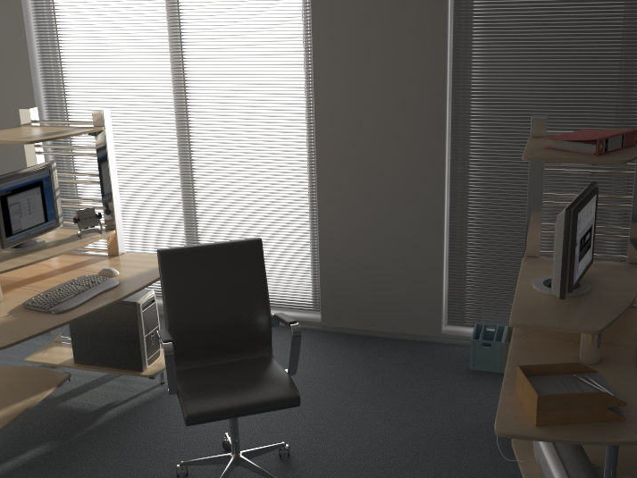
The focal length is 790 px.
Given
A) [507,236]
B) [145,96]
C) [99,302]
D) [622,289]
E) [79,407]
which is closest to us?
[622,289]

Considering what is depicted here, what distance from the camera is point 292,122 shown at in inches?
196

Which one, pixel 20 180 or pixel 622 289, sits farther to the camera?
pixel 20 180

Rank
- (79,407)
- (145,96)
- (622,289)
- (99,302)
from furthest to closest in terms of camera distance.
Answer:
(145,96)
(79,407)
(99,302)
(622,289)

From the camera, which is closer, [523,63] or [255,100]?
[523,63]

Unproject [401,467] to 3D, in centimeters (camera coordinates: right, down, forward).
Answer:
(39, 107, 372)

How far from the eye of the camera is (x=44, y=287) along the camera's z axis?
4092 mm

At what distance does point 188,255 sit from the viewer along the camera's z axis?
142 inches

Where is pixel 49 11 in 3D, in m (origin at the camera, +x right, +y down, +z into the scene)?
(-1.82, -1.54, 5.38)

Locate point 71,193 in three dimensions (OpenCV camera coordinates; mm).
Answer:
(-1751, -324, 5648)

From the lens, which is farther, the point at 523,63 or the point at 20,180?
the point at 523,63

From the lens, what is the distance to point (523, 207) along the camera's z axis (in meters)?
4.70

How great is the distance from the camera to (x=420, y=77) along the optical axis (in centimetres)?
459

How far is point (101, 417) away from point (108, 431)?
0.55 feet

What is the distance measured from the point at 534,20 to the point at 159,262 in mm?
2455

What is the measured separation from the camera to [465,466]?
3.70 m

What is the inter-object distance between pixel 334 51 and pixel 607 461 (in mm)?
2898

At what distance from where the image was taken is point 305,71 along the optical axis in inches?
191

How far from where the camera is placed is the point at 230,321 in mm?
3653

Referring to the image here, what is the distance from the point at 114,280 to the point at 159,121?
164 centimetres

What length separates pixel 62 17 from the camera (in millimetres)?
5386

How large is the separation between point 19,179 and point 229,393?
1682 mm

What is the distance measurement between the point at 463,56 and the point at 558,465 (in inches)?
97.9
